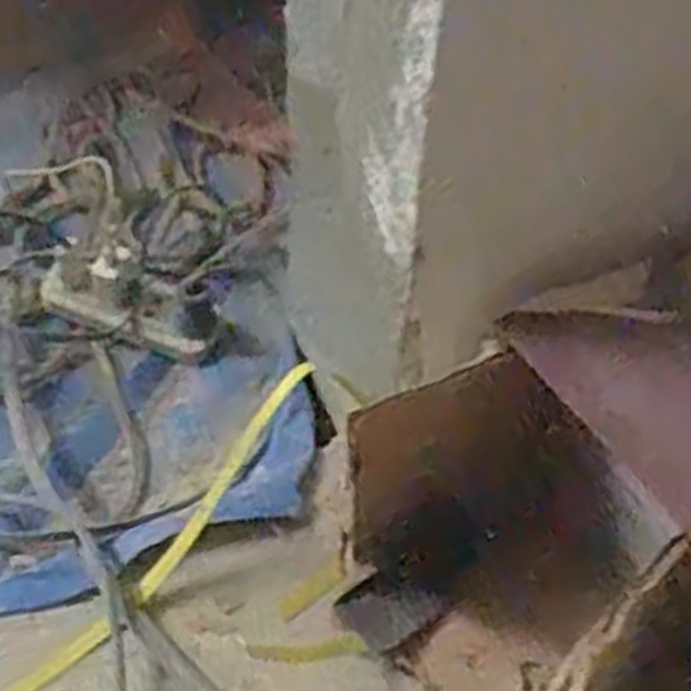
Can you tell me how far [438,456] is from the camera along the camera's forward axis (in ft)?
2.26

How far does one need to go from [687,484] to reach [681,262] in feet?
0.44

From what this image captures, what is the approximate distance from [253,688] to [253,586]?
6.9 centimetres

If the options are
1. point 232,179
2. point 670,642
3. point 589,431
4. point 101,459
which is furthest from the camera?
point 232,179

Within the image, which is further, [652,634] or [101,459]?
[101,459]

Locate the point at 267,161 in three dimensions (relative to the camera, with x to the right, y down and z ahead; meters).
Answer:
(-0.074, -0.169, 1.027)

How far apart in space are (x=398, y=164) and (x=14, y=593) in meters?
0.38

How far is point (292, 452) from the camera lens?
785 millimetres

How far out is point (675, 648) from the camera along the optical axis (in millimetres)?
604

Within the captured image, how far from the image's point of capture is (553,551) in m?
0.67

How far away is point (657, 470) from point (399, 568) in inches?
6.65

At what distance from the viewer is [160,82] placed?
1.14 metres

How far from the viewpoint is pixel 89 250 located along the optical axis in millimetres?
923

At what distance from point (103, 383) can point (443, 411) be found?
0.34 meters

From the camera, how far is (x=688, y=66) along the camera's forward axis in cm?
63.8

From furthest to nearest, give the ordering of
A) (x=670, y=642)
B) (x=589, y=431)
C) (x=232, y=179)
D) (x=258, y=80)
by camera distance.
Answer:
(x=258, y=80)
(x=232, y=179)
(x=589, y=431)
(x=670, y=642)

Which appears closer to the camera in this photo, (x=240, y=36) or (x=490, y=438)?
(x=490, y=438)

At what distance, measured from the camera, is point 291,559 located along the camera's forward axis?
2.304 ft

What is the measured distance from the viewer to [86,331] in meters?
0.91

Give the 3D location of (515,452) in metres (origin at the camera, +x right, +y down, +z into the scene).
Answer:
(0.105, 0.067, 0.679)

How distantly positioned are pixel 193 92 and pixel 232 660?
2.239 feet

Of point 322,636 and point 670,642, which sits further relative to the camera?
point 322,636

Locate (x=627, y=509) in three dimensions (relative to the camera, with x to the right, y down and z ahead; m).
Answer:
(0.168, 0.100, 0.657)
